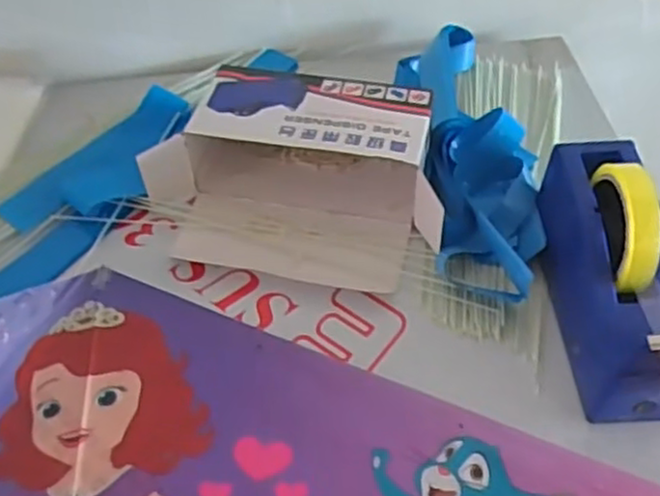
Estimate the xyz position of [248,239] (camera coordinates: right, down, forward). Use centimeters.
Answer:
(-7.3, -0.7, 63.8)

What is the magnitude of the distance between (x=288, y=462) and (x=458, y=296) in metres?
0.194

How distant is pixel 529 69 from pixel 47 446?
601mm

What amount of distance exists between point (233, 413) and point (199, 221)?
19.9 centimetres

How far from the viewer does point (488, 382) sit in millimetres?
541

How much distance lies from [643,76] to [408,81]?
13.99 inches

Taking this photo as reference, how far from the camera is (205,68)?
32.19 inches

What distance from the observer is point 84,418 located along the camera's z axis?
21.15 inches

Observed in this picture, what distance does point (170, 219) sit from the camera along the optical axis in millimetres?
664

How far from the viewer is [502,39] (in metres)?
0.822

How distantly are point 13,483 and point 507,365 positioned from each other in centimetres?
37.2

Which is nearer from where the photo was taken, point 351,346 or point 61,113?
point 351,346

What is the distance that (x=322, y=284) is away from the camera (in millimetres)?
608

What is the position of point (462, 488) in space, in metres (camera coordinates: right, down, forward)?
(0.092, 0.167, 0.490)

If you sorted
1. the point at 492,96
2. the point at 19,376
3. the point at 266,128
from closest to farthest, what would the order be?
the point at 19,376
the point at 266,128
the point at 492,96

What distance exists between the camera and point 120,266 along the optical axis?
632mm

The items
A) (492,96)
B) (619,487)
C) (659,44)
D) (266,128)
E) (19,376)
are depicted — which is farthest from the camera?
(659,44)

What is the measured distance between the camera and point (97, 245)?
0.644m

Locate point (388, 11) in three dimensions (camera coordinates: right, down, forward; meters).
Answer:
(0.066, -0.267, 0.802)

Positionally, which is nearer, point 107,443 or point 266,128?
point 107,443

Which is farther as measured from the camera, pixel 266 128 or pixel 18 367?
pixel 266 128

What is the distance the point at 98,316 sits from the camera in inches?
23.50

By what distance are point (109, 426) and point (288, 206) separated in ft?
0.813
